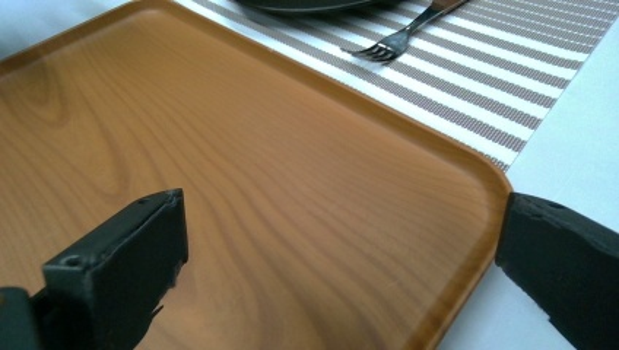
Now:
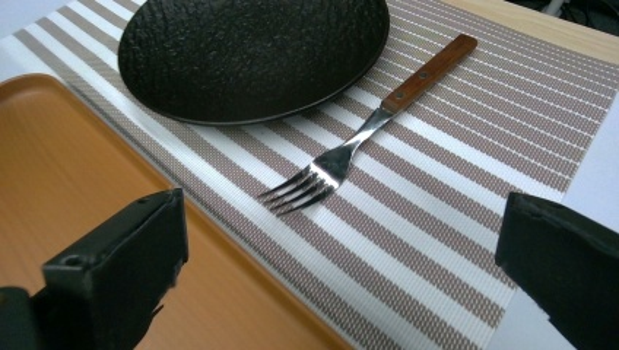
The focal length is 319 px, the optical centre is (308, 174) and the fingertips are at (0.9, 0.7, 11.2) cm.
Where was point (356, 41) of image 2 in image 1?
out of view
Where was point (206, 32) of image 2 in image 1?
out of view
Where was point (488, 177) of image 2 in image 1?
[523, 48]
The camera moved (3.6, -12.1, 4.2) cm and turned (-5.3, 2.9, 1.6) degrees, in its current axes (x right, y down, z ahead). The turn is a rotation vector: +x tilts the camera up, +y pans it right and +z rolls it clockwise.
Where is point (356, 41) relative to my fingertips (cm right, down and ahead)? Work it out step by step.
In image 1: out of view, so can't triangulate
Depth ≈ 23.4 cm
Right of the camera = (x - centre x) × depth / focal length = (356 - 308) × 23.4 / 319 = 3.5 cm
Down from the camera = (y - centre y) × depth / focal length = (41 - 174) × 23.4 / 319 = -9.8 cm
Offset = (right, down, depth) - fingertips = (3.5, -9.8, 23.4) - (0.9, 0.7, 11.2) = (2.6, -10.5, 12.2) cm
Between the fingers? no
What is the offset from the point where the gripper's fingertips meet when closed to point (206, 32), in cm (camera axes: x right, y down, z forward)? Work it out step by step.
In image 1: out of view, so can't triangulate
Depth ≈ 26.6 cm
Right of the camera ≈ -8.6 cm
Down from the camera ≈ -12.0 cm
Offset = (right, down, depth) - fingertips = (-8.6, -12.0, 26.6) - (0.9, 0.7, 11.2) = (-9.5, -12.7, 15.4) cm
Between the fingers? no
